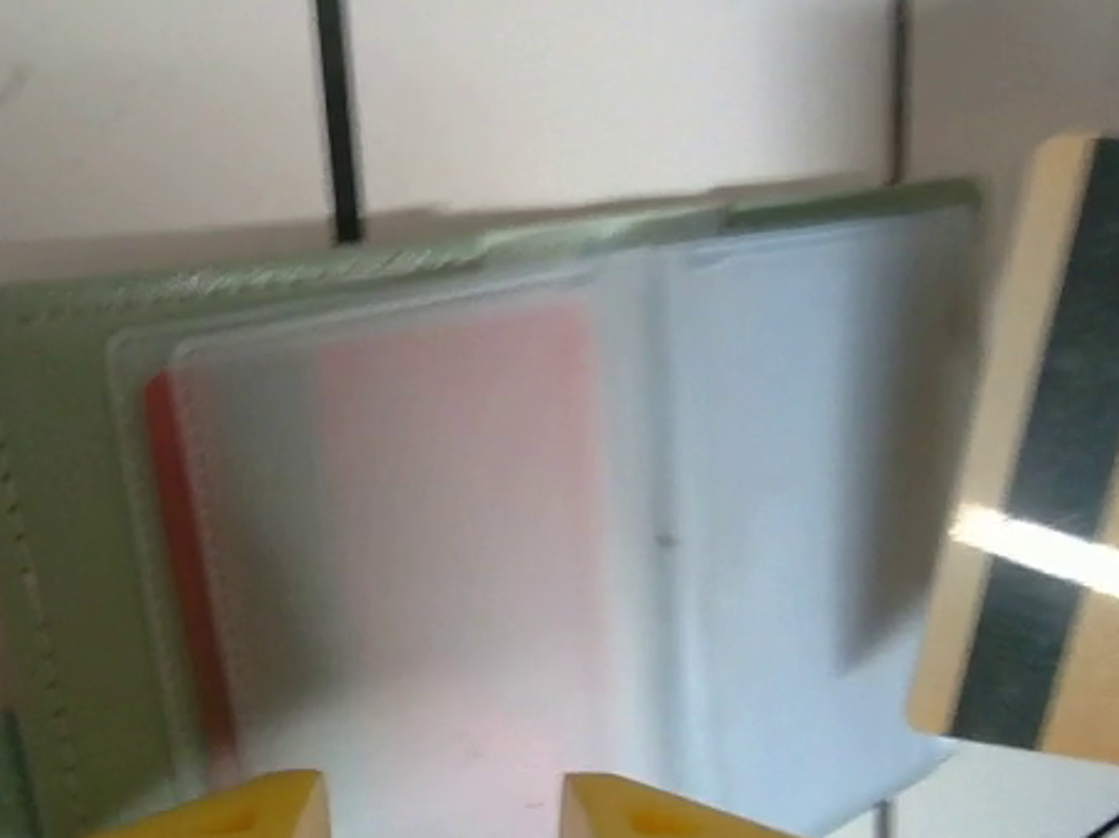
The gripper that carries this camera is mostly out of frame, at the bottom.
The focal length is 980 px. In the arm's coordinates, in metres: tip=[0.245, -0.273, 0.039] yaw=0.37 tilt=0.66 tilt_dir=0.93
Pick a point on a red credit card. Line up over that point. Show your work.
Red credit card: pixel (184, 579)
Where the gripper would land: (338, 738)
Error right in the picture ≈ -0.018 m
Error up in the picture ≈ 0.021 m
Picture right, in the arm's axes = (cos(yaw), sin(yaw)) = (cos(0.37), sin(0.37)) = (0.932, 0.362)
Picture up, in the arm's axes = (-sin(yaw), cos(yaw)) = (-0.362, 0.932)
Move = error right × picture right + error up × picture up = -0.018 × (0.932, 0.362) + 0.021 × (-0.362, 0.932) = (-0.024, 0.013) m
New position = tip + move = (0.245, -0.273) + (-0.024, 0.013) = (0.221, -0.260) m
Distance to move = √((-0.024)² + 0.013²) = 0.027 m
Already lined up (within 0.02 m)? 0.027 ≥ 0.02, so no
